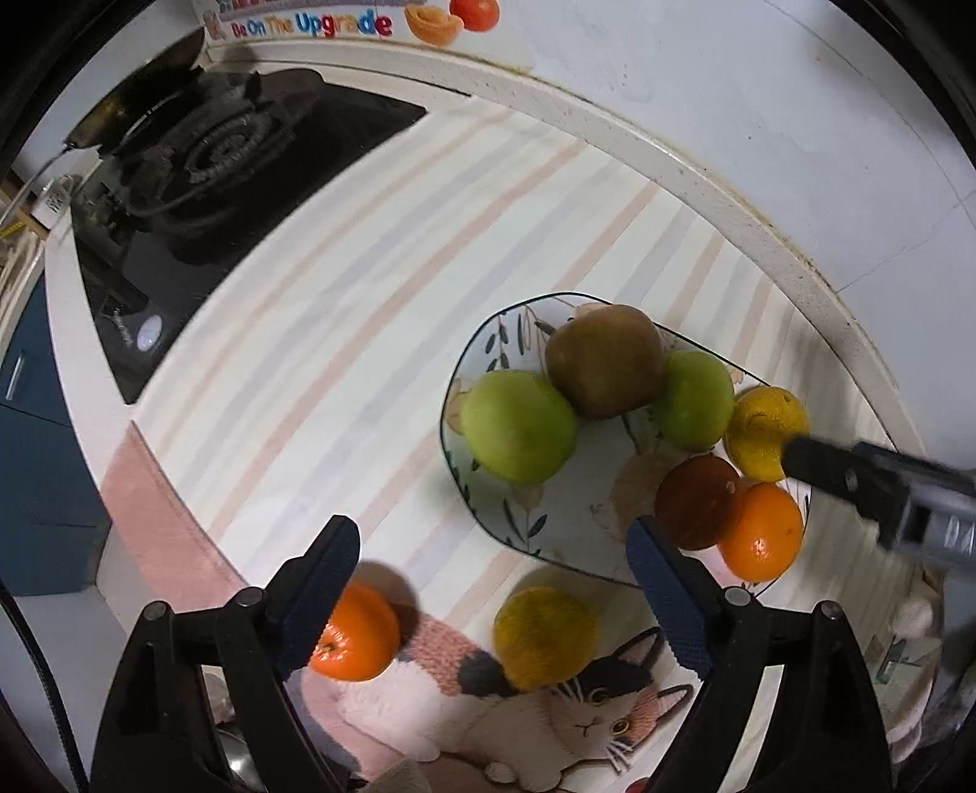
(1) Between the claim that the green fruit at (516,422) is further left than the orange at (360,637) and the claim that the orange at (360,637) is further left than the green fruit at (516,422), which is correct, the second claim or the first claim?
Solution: the second claim
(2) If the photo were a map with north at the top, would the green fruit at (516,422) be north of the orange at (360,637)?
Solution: yes
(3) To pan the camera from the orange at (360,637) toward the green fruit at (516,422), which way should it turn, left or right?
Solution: right
